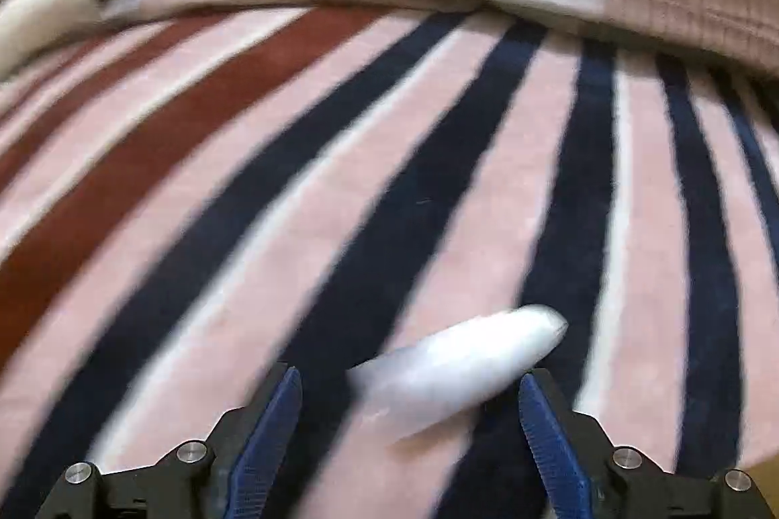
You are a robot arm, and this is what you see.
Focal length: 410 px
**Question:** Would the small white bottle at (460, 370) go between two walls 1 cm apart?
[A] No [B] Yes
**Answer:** [A] No

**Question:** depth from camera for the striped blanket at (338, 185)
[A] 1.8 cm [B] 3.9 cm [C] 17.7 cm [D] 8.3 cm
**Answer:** [C] 17.7 cm

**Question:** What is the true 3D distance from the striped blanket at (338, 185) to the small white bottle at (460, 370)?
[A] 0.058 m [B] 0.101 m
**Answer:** [B] 0.101 m

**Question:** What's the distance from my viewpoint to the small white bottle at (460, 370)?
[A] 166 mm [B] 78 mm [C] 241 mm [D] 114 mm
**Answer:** [D] 114 mm

